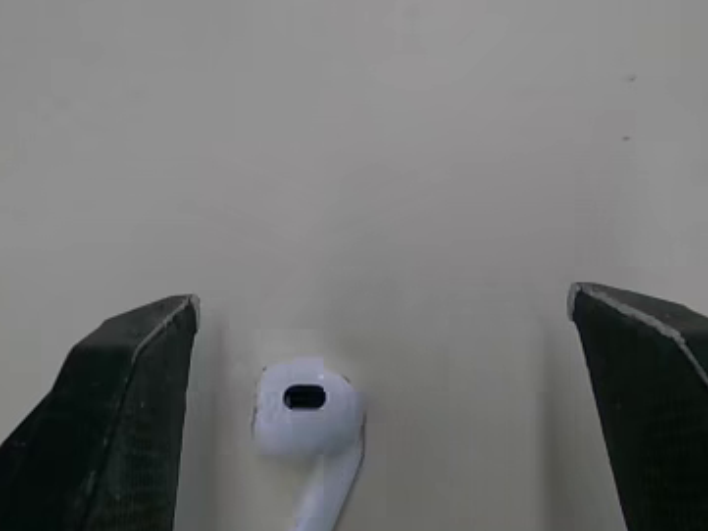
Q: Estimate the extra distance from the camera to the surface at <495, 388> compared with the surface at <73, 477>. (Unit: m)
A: 0.058
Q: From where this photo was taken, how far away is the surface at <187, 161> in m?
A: 0.125
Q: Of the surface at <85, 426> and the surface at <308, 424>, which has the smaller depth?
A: surface at <85, 426>
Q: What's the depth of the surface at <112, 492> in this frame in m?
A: 0.067
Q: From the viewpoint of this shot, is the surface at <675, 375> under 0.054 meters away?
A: No.
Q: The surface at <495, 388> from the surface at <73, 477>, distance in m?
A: 0.074
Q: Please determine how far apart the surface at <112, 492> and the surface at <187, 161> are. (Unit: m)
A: 0.069
